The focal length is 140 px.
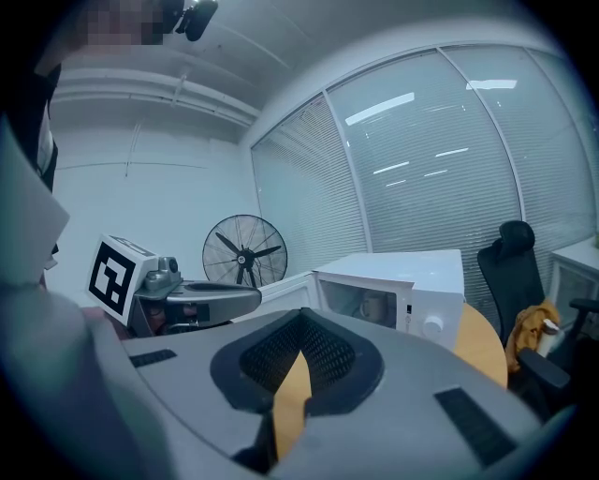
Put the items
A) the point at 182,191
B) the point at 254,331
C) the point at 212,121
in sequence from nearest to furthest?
the point at 254,331 → the point at 182,191 → the point at 212,121

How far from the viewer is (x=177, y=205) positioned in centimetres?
108.2

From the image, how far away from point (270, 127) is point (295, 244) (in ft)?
4.173

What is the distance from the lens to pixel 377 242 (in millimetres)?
868

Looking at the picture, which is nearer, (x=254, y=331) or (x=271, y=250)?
(x=254, y=331)

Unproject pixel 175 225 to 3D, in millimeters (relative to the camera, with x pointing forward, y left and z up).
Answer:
(1056, 1155, 136)

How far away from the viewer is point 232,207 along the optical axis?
1.449m

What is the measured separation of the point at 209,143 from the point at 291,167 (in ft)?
3.752

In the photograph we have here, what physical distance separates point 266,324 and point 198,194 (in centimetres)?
162.3

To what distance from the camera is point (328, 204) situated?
3.437 feet

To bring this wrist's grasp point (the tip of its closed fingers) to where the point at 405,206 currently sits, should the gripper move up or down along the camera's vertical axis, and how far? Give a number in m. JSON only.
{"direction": "up", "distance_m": 0.256}

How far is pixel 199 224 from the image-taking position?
1.210 m

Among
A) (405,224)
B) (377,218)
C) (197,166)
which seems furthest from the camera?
(197,166)

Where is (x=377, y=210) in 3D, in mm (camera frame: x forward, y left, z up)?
(842, -500, 192)

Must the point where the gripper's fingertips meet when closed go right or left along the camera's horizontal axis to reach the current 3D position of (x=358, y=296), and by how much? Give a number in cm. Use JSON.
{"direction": "right", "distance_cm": 28.3}

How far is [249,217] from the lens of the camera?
3.761 ft

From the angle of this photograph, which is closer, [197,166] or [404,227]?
[404,227]

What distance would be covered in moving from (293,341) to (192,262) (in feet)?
4.706

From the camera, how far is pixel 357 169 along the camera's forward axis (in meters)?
0.875

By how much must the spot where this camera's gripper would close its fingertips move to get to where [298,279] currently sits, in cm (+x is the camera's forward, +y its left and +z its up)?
(36.3, 0.1, -8.1)

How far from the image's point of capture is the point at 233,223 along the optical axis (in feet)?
3.683

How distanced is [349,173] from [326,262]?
2.289 feet

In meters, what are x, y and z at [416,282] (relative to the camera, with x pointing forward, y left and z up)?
(0.230, -0.233, -0.085)

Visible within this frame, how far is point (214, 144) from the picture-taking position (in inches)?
54.79

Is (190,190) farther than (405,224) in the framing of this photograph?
Yes

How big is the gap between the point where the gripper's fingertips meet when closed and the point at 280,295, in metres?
0.353

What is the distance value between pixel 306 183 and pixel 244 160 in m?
0.995
